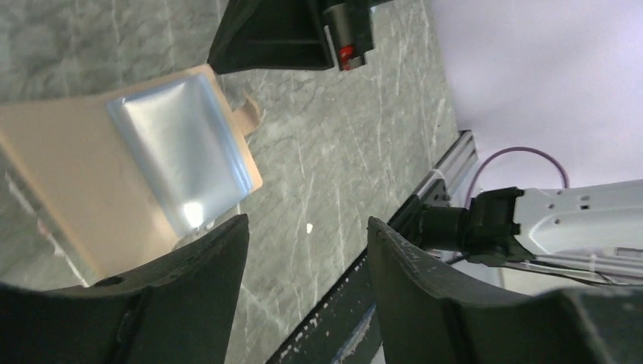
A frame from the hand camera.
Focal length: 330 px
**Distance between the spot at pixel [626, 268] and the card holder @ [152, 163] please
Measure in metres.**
0.790 metres

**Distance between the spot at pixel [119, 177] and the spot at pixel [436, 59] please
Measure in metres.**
0.527 metres

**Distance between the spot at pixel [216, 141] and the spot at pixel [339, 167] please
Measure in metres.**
0.151 metres

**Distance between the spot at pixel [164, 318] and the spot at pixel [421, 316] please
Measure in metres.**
0.054 metres

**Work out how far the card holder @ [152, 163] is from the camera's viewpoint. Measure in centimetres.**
21.9 centimetres

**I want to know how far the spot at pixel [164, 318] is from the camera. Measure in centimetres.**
6.9 centimetres

